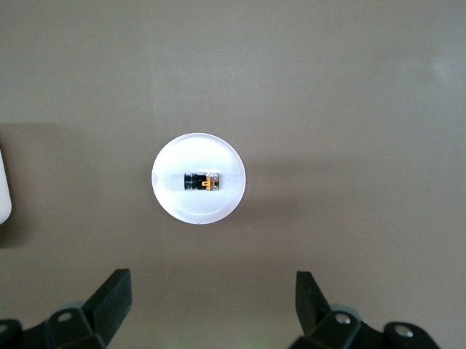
**Say how far the tool tip is from the switch at pixel x=203, y=182.
Options: 32 in | 15 in**
15 in

